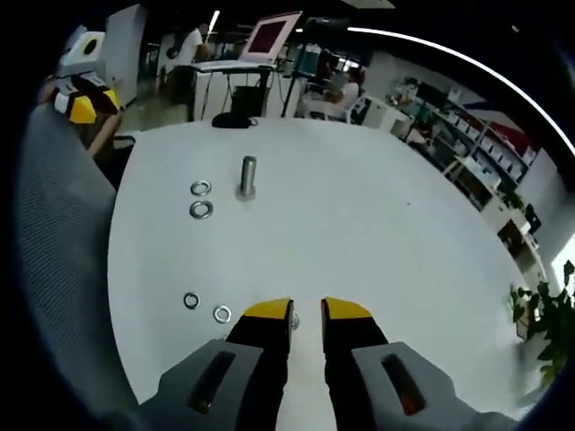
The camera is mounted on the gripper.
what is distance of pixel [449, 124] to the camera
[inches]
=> Pixel [449, 124] appears at a camera distance of 140.6 in.
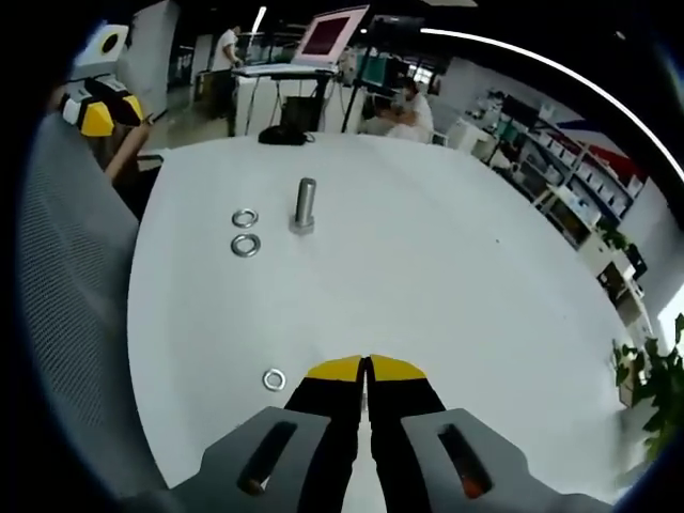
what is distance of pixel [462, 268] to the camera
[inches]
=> Pixel [462, 268] appears at a camera distance of 12.3 in.
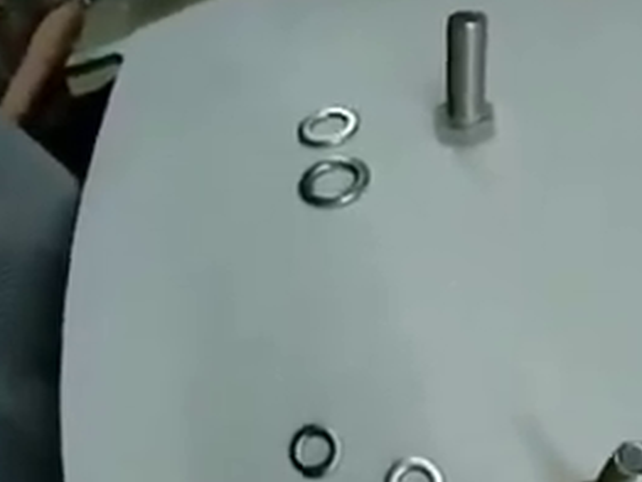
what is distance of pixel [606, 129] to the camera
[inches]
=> Pixel [606, 129] appears at a camera distance of 9.9 in.
